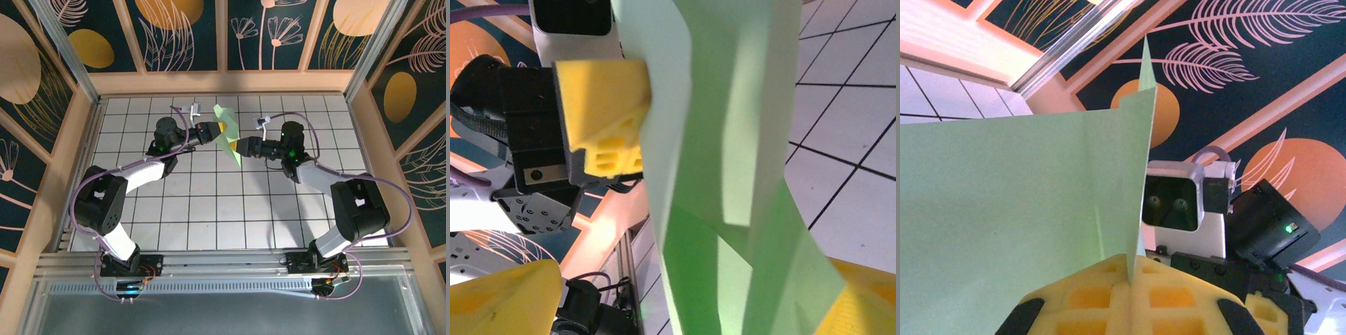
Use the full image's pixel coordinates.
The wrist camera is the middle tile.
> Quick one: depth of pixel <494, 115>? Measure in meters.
about 0.200 meters
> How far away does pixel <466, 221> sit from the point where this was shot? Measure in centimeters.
about 28.4 centimeters
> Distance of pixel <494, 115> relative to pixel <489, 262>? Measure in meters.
about 0.295 meters
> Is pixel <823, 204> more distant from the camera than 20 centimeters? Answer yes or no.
yes
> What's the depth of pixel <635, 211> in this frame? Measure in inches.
about 31.3 inches
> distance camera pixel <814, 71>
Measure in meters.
about 0.444 meters
